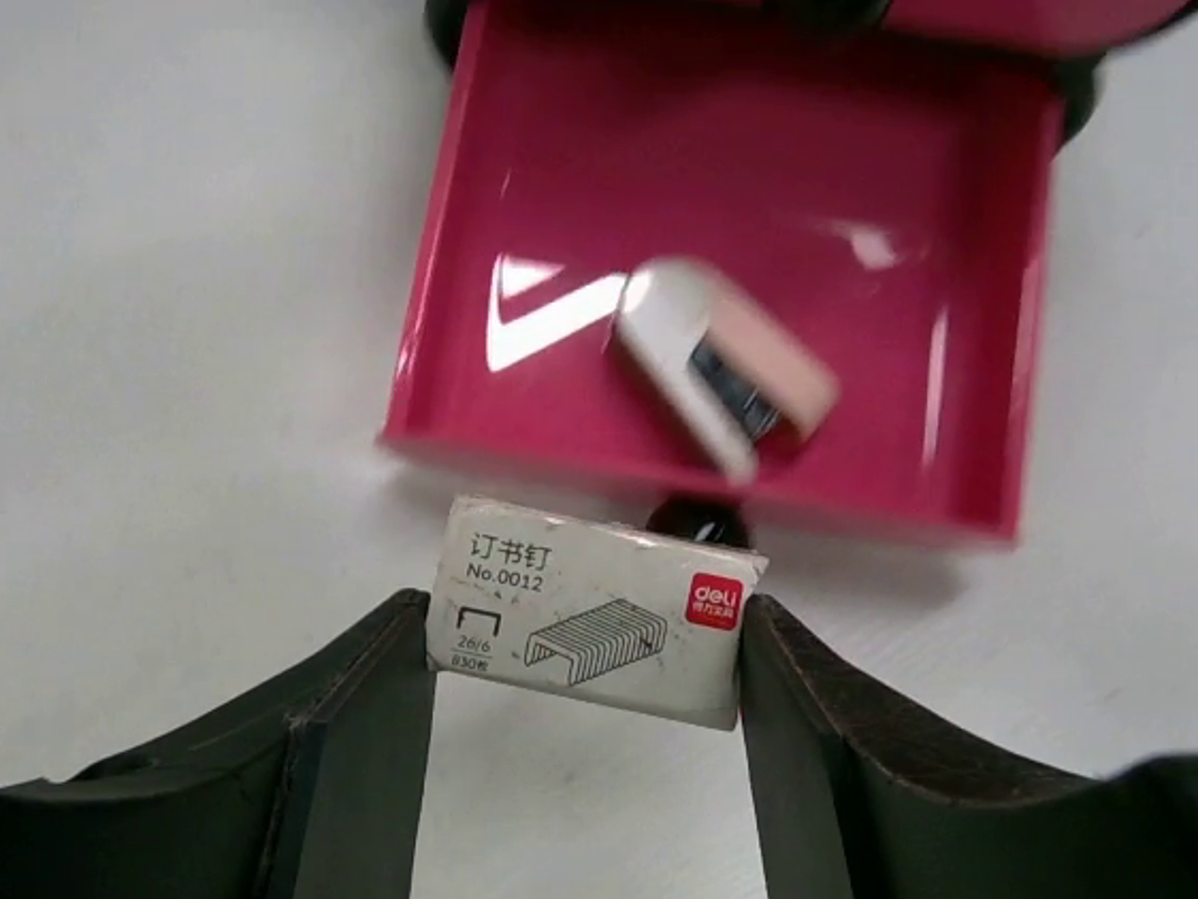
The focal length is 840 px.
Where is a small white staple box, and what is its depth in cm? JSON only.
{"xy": [612, 614], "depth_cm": 14.6}
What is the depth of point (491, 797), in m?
0.23
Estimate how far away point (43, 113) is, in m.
0.25
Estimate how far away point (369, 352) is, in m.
0.25
